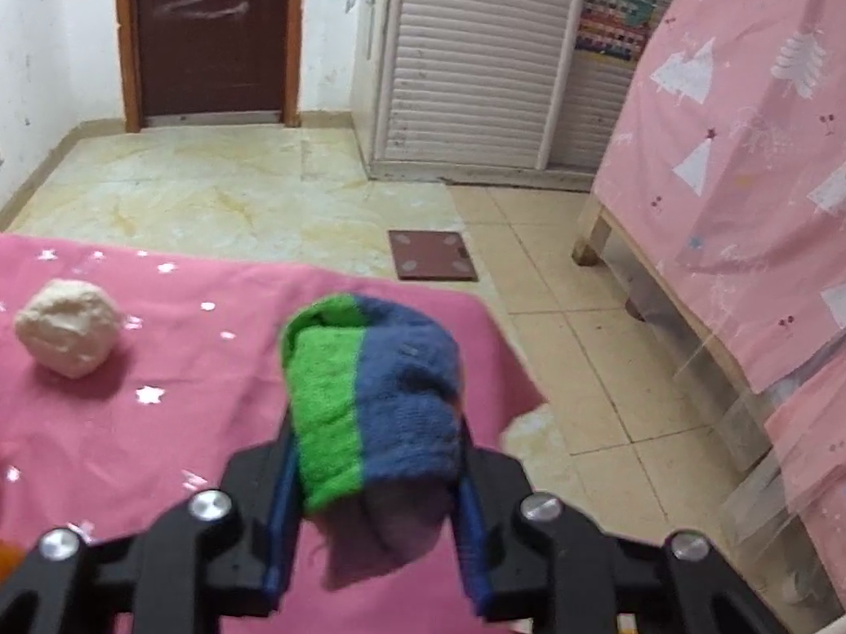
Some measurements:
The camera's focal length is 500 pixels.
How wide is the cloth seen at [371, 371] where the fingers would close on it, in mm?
around 30 millimetres
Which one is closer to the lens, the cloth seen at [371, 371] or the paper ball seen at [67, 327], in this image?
the cloth
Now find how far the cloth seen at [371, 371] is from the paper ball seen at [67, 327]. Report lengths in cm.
around 18.1 centimetres
